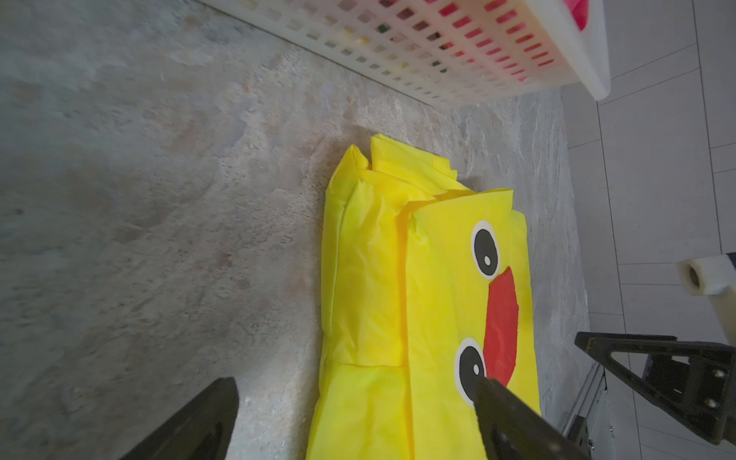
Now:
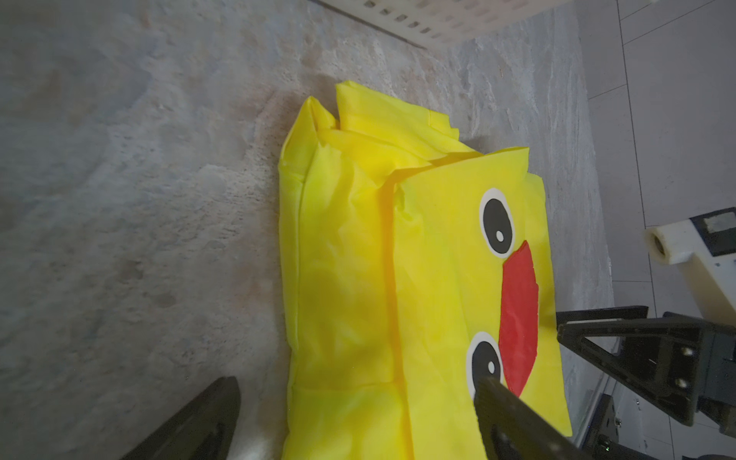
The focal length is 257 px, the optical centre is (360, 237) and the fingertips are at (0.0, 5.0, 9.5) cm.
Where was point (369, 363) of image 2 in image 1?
[383, 348]
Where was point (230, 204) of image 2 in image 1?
[289, 218]
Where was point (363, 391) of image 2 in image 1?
[378, 371]
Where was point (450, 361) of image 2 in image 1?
[444, 357]
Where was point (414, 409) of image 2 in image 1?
[415, 392]
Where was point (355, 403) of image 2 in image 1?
[371, 379]
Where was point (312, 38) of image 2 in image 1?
[352, 98]
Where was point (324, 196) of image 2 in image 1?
[359, 217]
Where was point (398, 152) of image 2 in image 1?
[411, 188]
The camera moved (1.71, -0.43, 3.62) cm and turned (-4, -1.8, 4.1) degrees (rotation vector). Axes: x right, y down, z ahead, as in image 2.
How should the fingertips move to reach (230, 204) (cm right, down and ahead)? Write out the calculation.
Same point in image 1: (289, 218)
Lens distortion: small
With the camera's turn undone = (289, 218) rotated by (4, 1.8, -4.1) degrees = (295, 205)
Shift in x = 295 - 230 = 65 px
Pixels from centre = 295 - 360 = -65 px
Depth = (focal length * move right - pixels from centre * move ahead) / shift = (257 * 1.71 - (-65) * 3.62) / 65 = (439.47 - (-235.3)) / 65 = 674.77 / 65 = 10.4 cm
Right of the camera = (x - centre x) * depth / focal length = (230 - 360) * 10.4 / 257 = -5.3 cm
Down from the camera = (y - centre y) * depth / focal length = (204 - 237) * 10.4 / 257 = -1.3 cm
Offset = (right, down, depth) - fingertips = (-5.3, -1.3, 10.4) - (0.0, 5.0, 9.5) = (-5.3, -6.3, 0.9) cm
Is that point where the fingertips would close? no
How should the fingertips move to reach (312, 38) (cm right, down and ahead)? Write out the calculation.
Same point in image 1: (352, 98)
Lens distortion: small
With the camera's turn undone = (352, 98) rotated by (4, 1.8, -4.1) degrees = (349, 75)
Shift in x = 349 - 312 = 37 px
Pixels from centre = 349 - 360 = -11 px
Depth = (focal length * move right - pixels from centre * move ahead) / shift = (257 * 1.71 - (-11) * 3.62) / 37 = (439.47 - (-39.82)) / 37 = 479.29 / 37 = 13.0 cm
Right of the camera ≈ -2.4 cm
Down from the camera ≈ -9.5 cm
Offset = (right, down, depth) - fingertips = (-2.4, -9.5, 13.0) - (0.0, 5.0, 9.5) = (-2.4, -14.5, 3.5) cm
Is that point where the fingertips would close? no
